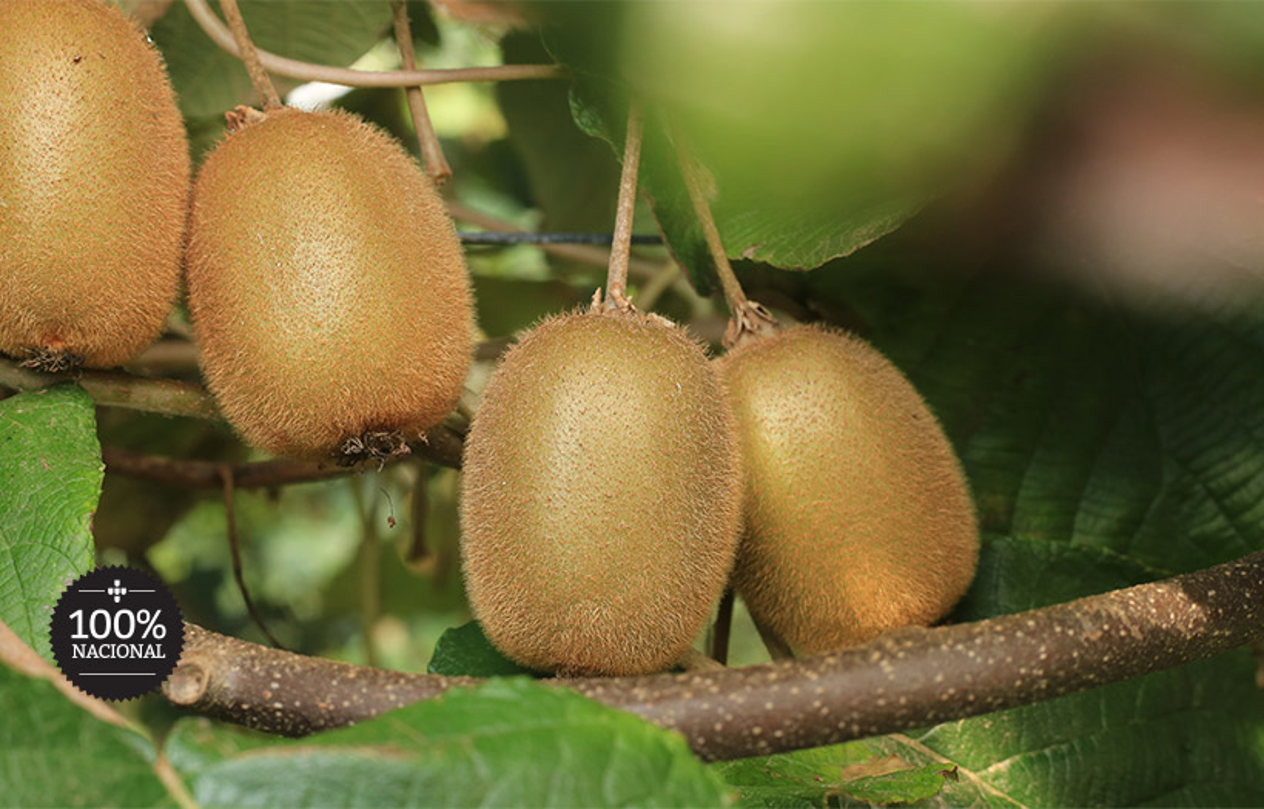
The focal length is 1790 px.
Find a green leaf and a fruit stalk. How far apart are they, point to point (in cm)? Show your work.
Green leaf: at (477, 757), depth ≈ 26.1 cm
Fruit stalk: at (734, 295), depth ≈ 37.6 cm
Difference in the image plane ≈ 8.7 cm
Depth difference = 37.6 - 26.1 = 11.5 cm
Total distance = sqrt(difference in the image plane^2 + depth difference^2) = sqrt(8.7^2 + 11.5^2) = 14.4 cm
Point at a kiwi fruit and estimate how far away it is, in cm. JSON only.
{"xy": [600, 496], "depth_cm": 31.4}
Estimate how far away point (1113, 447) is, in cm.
41.5
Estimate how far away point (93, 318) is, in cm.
33.8
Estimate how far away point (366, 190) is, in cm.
34.2
